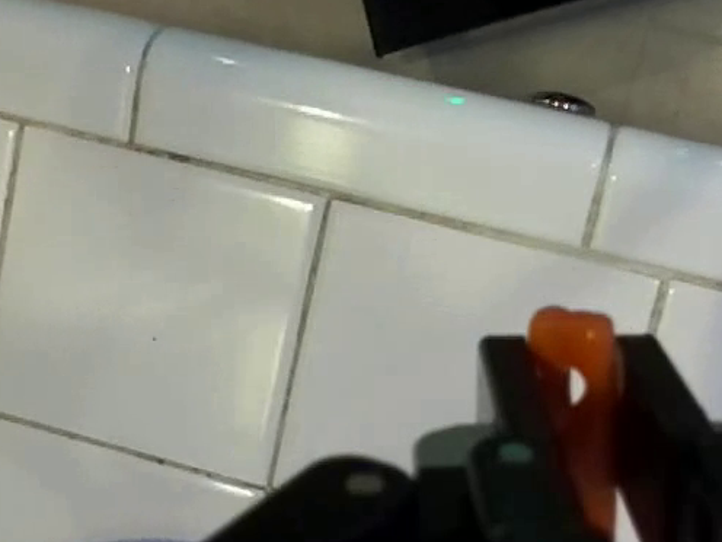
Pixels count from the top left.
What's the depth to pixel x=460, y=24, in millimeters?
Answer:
1206 mm, roughly.
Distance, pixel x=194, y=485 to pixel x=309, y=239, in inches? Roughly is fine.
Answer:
Roughly 4 in.
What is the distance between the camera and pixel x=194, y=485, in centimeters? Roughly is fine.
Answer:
38 cm or so.
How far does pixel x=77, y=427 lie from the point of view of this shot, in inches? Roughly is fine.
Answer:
Roughly 15 in.
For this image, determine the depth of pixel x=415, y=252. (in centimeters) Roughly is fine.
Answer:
Approximately 35 cm.
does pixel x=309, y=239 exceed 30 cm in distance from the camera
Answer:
Yes.
